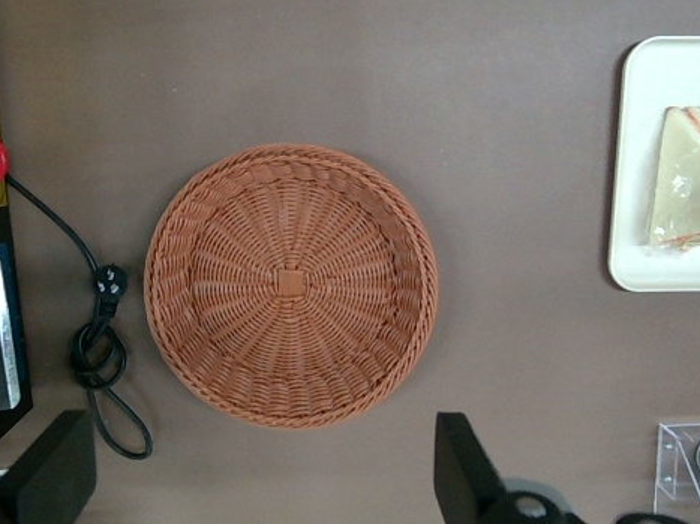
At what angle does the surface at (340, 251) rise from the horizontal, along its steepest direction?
0°
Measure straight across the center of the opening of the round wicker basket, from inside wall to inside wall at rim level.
27.5 cm
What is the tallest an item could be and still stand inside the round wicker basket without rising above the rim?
4.4 cm
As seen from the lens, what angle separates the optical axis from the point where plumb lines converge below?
12°
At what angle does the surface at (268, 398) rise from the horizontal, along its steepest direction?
50°
